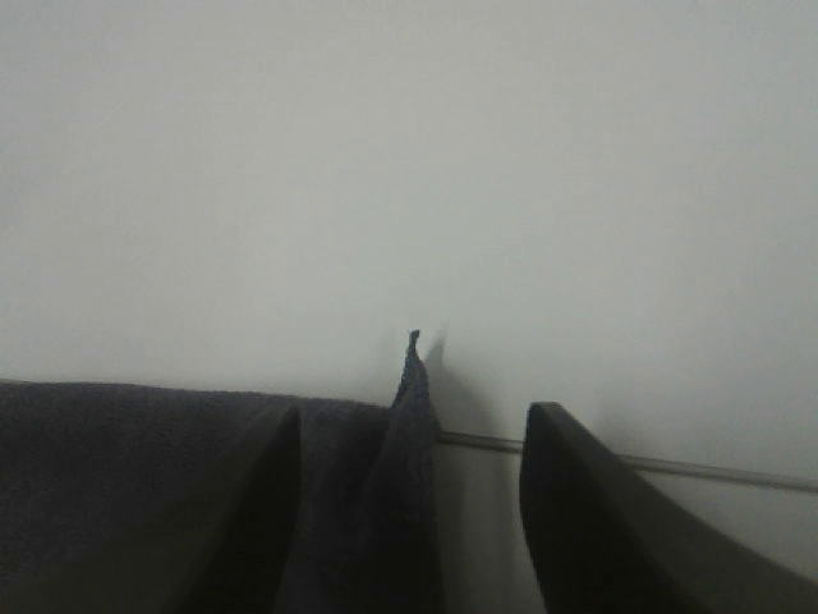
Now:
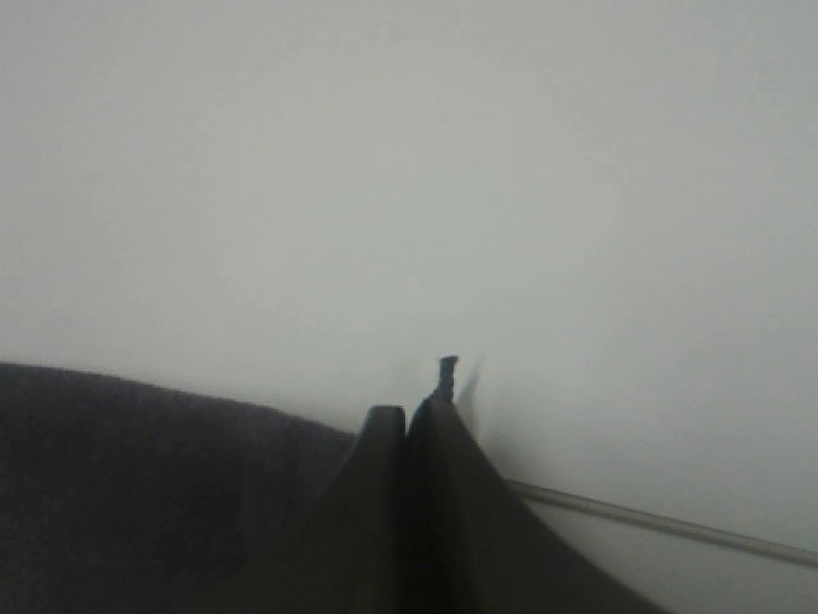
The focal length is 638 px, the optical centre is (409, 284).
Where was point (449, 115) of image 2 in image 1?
[411, 113]
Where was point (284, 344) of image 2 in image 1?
[282, 344]
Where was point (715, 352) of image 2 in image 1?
[648, 313]
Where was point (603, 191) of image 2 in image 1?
[550, 172]
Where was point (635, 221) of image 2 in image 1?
[579, 199]
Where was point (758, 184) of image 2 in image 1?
[690, 150]
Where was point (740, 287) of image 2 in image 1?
[671, 250]
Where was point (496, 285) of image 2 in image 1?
[458, 272]
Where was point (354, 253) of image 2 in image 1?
[335, 256]
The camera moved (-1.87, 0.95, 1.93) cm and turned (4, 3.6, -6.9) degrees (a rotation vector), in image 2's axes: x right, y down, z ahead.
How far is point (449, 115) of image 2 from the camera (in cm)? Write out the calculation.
Same point in image 1: (411, 113)
Lens distortion: small
With the camera's turn undone = (411, 113) rotated by (-4, -3.6, 6.9) degrees = (389, 159)
Disparity in x = 389 - 449 = -60 px
Pixels from centre = 389 - 409 = -20 px
Depth = (focal length · move right - pixels from centre · move ahead) / disparity = (638 · (-1.87) - (-20) · 1.93) / (-60) = (-1193.06 - (-38.6)) / (-60) = -1154.46 / (-60) = 19.2 cm
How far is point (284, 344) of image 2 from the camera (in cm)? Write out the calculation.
Same point in image 1: (282, 344)
Lens distortion: small
With the camera's turn undone = (282, 344) rotated by (-4, -3.6, 6.9) degrees = (229, 372)
Disparity in x = 229 - 284 = -55 px
Pixels from centre = 229 - 409 = -180 px
Depth = (focal length · move right - pixels from centre · move ahead) / disparity = (638 · (-1.87) - (-180) · 1.93) / (-55) = (-1193.06 - (-347.4)) / (-55) = -845.66 / (-55) = 15.4 cm
